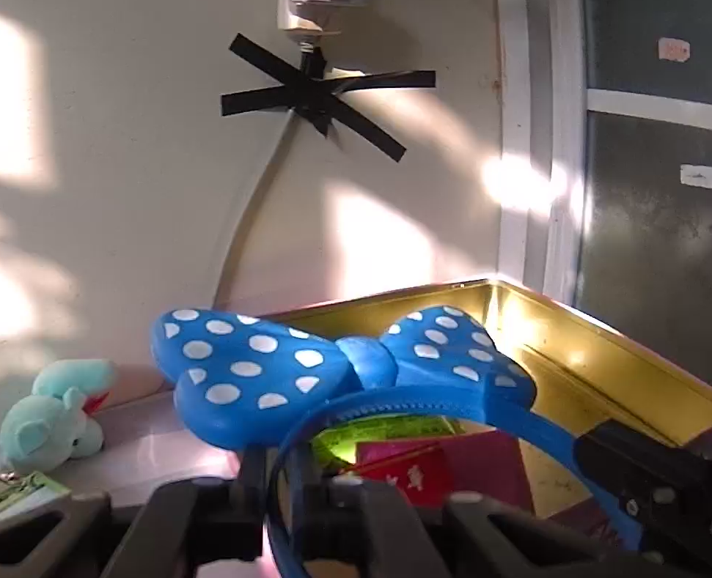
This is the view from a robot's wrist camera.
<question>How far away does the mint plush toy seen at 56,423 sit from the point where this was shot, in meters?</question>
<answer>~0.340 m</answer>
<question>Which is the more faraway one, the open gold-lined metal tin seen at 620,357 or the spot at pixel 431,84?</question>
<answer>the spot at pixel 431,84</answer>
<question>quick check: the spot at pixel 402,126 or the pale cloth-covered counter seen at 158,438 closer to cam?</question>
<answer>the pale cloth-covered counter seen at 158,438</answer>
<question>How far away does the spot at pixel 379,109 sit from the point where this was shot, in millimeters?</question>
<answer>~527 mm</answer>
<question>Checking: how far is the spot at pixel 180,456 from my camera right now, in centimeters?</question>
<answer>~38.3 cm</answer>
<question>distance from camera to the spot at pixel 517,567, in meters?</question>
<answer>~0.069 m</answer>
